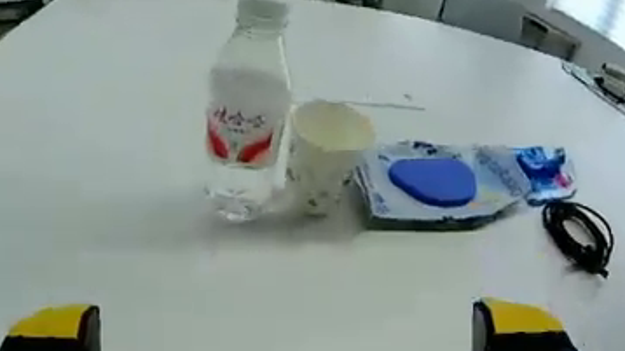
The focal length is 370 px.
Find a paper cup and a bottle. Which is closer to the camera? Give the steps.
Paper cup: pixel (325, 151), depth ≈ 27.5 cm
Bottle: pixel (247, 112), depth ≈ 23.5 cm
Comparison: 23.5 < 27.5
Closer to the camera: bottle
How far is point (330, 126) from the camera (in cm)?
30.6
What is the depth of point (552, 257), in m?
0.306
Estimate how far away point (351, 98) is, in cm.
50.8
